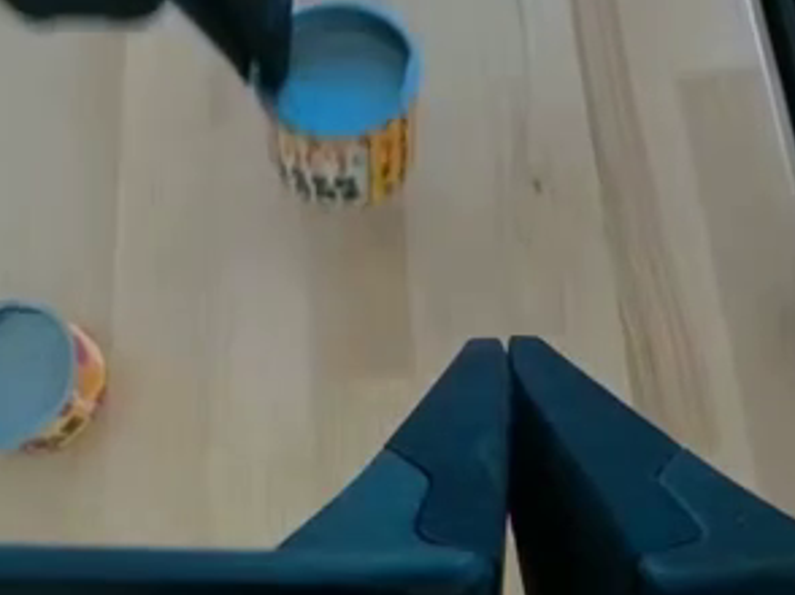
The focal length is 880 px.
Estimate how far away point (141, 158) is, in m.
0.441
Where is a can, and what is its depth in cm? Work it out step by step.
Pixel: (20, 369)
Edges: (14, 449), (26, 303)
Size in pixels = √((26 − 14)² + (449 − 303)²) = 146 px
Physical size ≈ 6.3 cm
Distance = focal length × physical size / size in pixels = 880 × 6.3 / 146 = 38.0 cm
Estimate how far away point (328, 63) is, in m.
0.341
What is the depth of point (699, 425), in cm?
37.7
